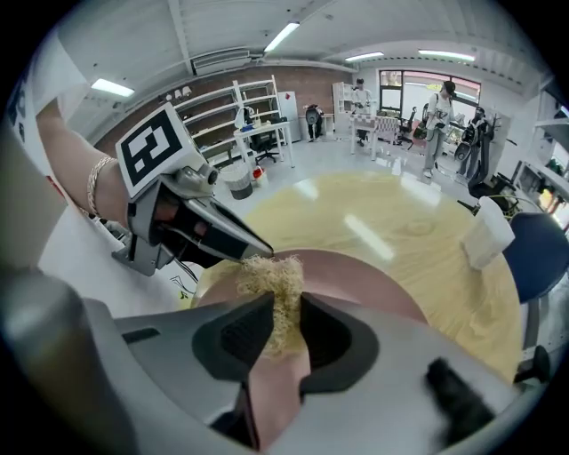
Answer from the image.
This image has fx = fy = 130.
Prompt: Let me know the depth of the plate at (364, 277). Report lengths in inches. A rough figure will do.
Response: 5in.

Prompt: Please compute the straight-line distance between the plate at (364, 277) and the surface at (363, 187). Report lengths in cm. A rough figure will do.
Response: 22cm.

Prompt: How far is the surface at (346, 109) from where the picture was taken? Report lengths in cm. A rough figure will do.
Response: 396cm.

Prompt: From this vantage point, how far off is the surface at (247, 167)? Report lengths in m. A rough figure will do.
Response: 1.73m.

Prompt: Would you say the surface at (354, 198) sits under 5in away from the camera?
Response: No.

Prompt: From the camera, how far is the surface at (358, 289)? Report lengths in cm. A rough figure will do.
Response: 13cm.

